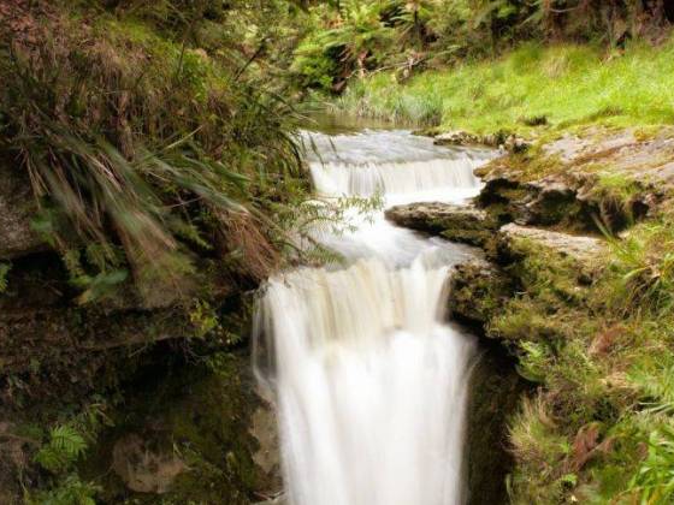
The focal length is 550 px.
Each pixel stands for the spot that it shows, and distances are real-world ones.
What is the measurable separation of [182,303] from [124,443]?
103 cm

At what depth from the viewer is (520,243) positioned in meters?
4.69

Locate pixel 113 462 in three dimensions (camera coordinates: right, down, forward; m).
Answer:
(-1.40, 1.32, 3.45)

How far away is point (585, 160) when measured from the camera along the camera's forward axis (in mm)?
5341

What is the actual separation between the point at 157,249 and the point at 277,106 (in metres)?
1.69

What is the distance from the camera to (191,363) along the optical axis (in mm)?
3756

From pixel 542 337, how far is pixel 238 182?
240cm

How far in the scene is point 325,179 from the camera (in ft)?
23.2

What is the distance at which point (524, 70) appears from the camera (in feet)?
39.8

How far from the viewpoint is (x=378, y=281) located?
509cm

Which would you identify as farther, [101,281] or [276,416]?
[276,416]

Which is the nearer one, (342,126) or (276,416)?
(276,416)

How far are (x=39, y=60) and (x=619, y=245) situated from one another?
3.78 metres

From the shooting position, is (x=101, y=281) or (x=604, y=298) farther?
(x=604, y=298)

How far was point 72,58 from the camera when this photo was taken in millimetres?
2936

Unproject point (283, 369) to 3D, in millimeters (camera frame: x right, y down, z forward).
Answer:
(-412, 901, 4240)

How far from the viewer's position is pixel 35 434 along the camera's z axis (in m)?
3.09

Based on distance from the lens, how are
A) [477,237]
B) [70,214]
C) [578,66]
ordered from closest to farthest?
[70,214] < [477,237] < [578,66]

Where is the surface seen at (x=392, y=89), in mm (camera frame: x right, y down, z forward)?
(1488, -4339, 14737)

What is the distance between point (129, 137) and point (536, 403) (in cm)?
296

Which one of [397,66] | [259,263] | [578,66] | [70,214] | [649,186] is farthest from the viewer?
[397,66]

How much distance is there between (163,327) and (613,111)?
661 cm

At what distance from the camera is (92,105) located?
2891 millimetres
